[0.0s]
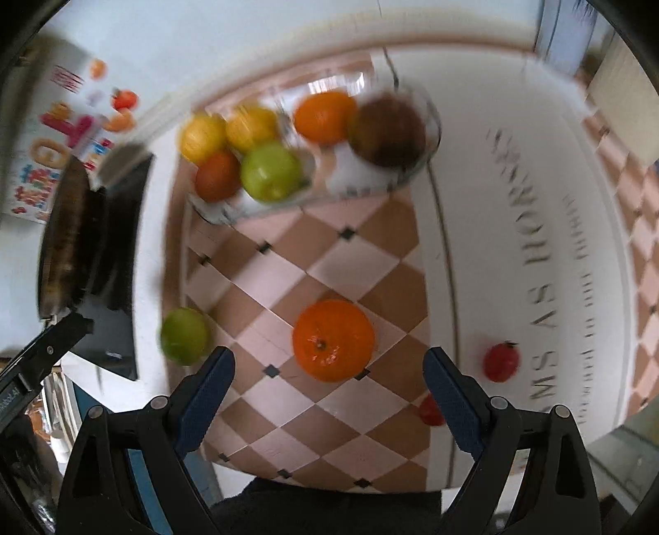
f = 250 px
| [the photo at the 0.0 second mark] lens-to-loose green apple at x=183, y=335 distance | 22 centimetres. |
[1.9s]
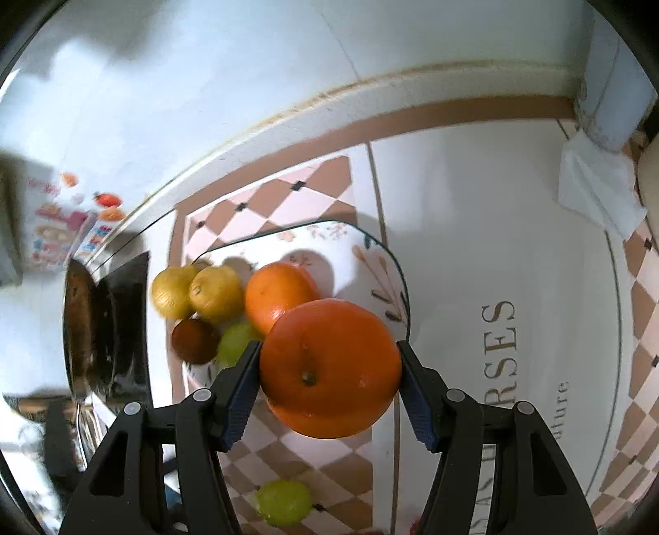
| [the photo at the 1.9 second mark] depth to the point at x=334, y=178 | 25 centimetres. |
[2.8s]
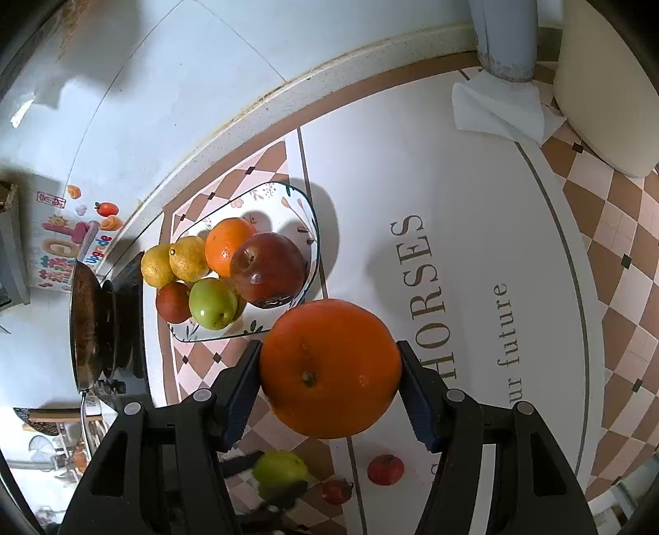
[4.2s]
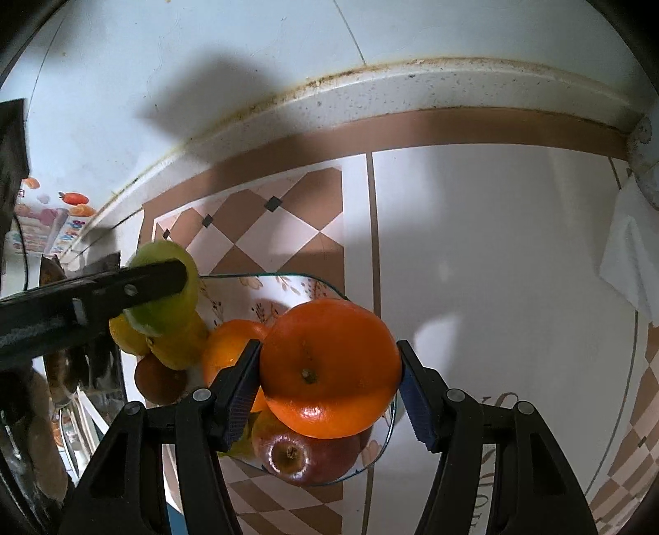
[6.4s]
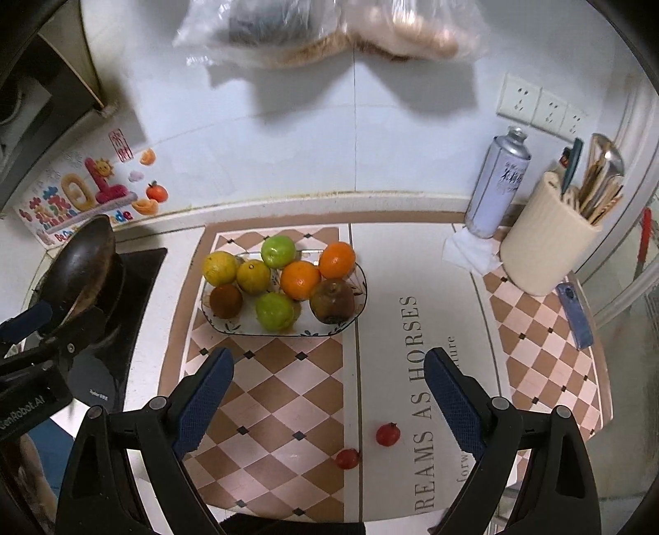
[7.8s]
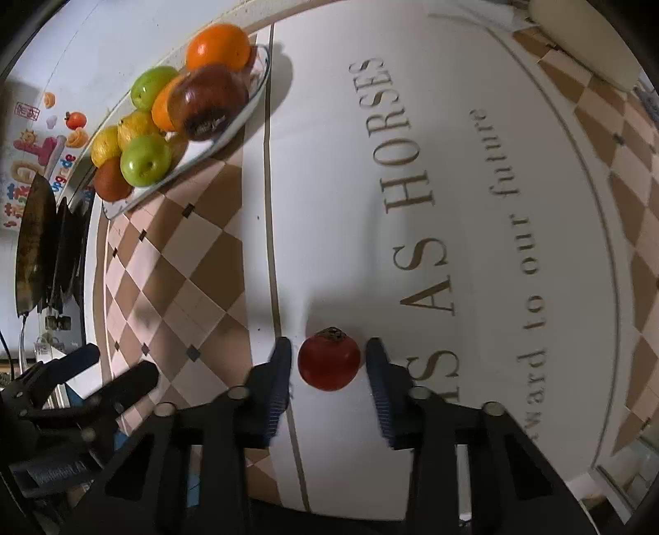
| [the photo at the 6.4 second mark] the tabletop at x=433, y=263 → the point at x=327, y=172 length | 27 centimetres. |
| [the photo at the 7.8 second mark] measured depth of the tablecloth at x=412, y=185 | 13 centimetres. |
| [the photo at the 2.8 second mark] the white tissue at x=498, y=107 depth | 17 centimetres. |
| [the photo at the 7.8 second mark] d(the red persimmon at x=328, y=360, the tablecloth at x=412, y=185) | 10 centimetres. |
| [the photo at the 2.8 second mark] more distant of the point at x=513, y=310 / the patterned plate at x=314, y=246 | The patterned plate at x=314, y=246. |
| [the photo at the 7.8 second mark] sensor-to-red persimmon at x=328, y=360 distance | 12 centimetres. |
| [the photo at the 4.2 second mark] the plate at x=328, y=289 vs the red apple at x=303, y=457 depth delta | 4 centimetres. |
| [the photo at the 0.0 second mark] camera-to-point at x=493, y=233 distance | 18 centimetres. |
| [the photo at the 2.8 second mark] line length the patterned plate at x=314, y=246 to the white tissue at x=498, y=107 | 24 centimetres. |
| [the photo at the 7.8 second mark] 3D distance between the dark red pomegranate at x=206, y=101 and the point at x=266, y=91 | 7 centimetres. |
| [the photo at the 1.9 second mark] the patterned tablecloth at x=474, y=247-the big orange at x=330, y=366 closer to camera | The big orange. |
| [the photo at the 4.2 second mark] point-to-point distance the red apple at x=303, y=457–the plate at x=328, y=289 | 10 centimetres. |
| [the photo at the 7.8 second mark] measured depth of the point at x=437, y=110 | 13 centimetres. |
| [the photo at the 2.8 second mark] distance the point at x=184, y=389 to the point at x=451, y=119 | 50 centimetres. |
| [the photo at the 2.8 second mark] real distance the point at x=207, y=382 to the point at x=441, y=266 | 32 centimetres. |
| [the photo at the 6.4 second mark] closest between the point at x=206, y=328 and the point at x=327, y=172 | The point at x=206, y=328. |
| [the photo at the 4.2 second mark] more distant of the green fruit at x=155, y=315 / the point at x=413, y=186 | The point at x=413, y=186. |
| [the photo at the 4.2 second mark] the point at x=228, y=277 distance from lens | 18 centimetres. |
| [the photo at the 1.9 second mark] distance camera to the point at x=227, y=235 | 30 centimetres. |
